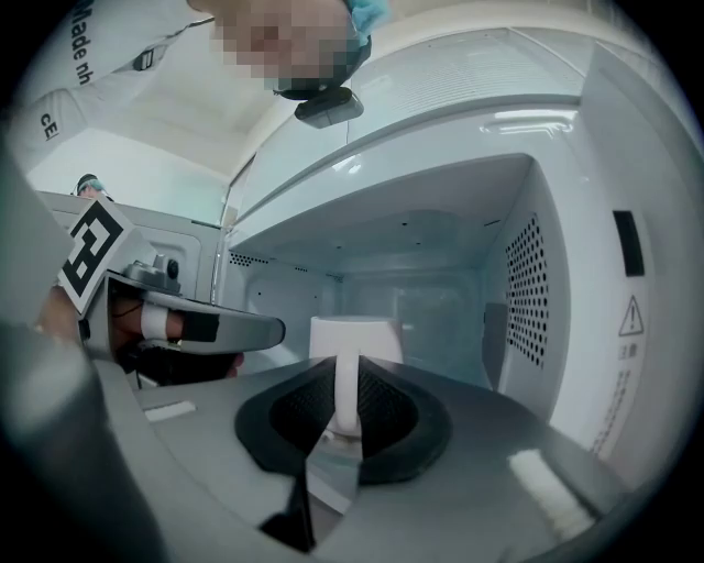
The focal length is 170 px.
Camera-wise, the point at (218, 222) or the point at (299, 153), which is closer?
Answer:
The point at (299, 153).
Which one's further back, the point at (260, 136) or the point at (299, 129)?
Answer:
The point at (260, 136).
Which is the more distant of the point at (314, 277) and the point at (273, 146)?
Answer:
The point at (273, 146).
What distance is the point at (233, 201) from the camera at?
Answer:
Approximately 1.920 meters.
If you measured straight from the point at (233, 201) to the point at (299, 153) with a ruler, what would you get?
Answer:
Approximately 1.724 meters.
